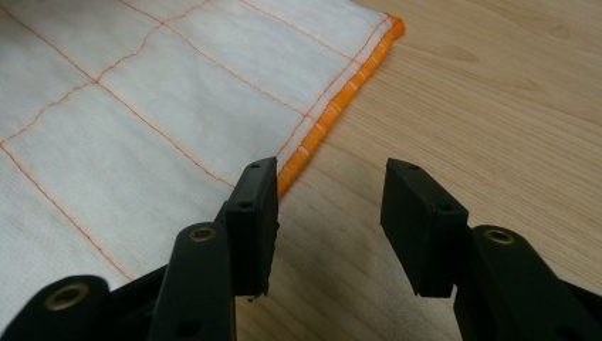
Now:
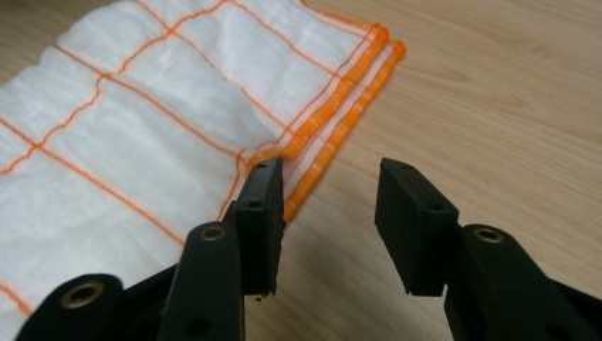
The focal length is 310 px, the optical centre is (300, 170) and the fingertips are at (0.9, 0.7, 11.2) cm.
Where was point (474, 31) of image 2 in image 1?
[486, 8]
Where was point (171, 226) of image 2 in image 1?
[152, 222]
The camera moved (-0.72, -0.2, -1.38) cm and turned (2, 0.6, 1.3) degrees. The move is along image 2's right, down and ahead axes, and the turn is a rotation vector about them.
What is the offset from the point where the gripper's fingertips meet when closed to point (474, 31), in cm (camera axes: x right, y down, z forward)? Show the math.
Same point in image 1: (486, 8)
Lens distortion: small
With the camera's turn undone = (486, 8) rotated by (-2, -0.6, -1.3) degrees = (475, 18)
Disparity in y = 18 − 31 = -13 px
Pixels from centre = 18 − 170 = -152 px
Depth = (focal length × move down − pixels from centre × move ahead) ÷ disparity = (310 × (-0.2) − (-152) × (-1.38)) ÷ (-13) = (-62 − 209.76) ÷ (-13) = -271.76 ÷ (-13) = 20.9 cm
Right of the camera ≈ 11.9 cm
Down from the camera ≈ -9.4 cm
From the fingertips = (right, down, depth) − fingertips = (11.9, -9.4, 20.9) − (0.9, 0.7, 11.2) = (11.0, -10.1, 9.7) cm
Between the fingers? no
